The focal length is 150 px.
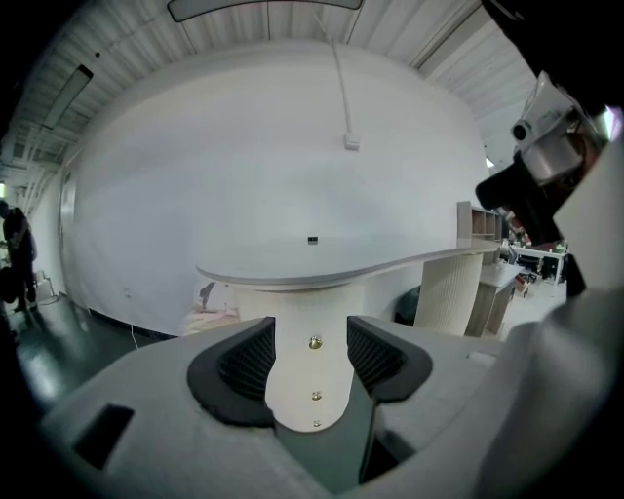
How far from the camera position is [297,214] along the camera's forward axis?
0.797 m

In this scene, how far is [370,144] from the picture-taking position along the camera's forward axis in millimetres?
808

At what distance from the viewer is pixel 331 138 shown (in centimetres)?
77.4

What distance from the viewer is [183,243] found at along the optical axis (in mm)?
726

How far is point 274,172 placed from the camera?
75.6cm

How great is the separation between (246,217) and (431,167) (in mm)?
1386

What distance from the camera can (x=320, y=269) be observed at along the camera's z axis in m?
0.224

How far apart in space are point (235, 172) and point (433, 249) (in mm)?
960

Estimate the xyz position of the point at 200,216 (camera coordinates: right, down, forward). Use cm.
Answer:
(-64.9, -17.6, 72.6)

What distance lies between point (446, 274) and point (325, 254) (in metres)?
0.585

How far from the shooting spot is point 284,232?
79.7 cm

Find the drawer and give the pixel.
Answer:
(298, 385)

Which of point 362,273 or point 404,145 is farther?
point 404,145

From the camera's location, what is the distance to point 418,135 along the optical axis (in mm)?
846

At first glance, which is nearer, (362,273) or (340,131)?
(362,273)

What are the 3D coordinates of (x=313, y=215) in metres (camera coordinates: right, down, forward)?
(0.007, -0.175, 0.808)

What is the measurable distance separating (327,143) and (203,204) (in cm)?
81.1

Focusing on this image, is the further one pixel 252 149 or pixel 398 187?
pixel 398 187
